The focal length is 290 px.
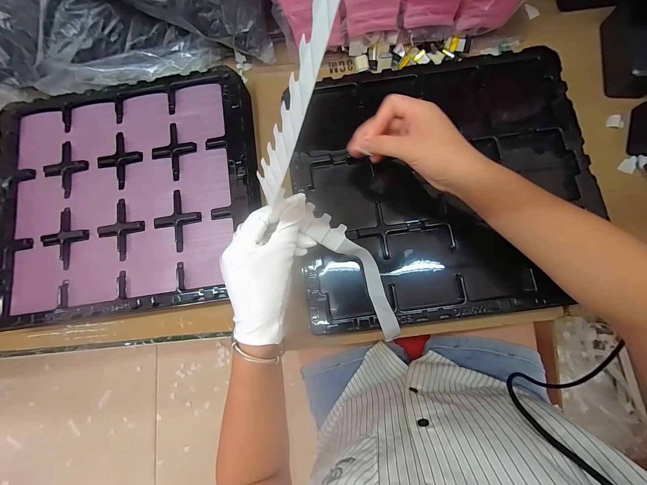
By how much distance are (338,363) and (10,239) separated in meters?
0.53

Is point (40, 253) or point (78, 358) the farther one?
point (78, 358)

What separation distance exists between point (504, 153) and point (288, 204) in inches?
11.72

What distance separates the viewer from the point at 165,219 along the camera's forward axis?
1.308 feet

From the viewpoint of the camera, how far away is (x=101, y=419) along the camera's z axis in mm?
1108

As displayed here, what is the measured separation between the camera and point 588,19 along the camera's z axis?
17.49 inches

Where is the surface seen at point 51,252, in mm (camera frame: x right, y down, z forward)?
(-382, 13, 404)

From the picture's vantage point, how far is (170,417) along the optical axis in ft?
3.61

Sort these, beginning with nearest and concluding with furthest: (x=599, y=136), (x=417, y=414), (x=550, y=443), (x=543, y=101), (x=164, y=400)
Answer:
(x=550, y=443) → (x=417, y=414) → (x=543, y=101) → (x=599, y=136) → (x=164, y=400)

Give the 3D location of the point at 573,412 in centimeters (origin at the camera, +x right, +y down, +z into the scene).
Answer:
(69.4, 47.1, 79.6)

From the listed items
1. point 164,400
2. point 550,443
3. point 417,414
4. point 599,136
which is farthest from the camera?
point 164,400

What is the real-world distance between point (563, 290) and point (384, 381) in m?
0.28

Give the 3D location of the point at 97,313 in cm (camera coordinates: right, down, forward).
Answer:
(-29.7, 9.4, 37.7)

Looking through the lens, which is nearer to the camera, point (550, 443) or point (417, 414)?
point (550, 443)

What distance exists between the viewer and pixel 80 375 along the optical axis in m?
1.14

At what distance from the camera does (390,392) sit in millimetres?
411

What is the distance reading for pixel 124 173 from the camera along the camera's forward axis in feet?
1.37

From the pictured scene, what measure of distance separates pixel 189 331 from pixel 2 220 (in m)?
0.30

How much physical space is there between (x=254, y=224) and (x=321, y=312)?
0.465 ft

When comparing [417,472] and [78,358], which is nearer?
[417,472]

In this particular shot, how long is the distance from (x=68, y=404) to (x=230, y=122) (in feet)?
4.54

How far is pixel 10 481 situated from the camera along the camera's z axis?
1.07 m

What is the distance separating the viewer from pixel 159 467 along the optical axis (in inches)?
42.04
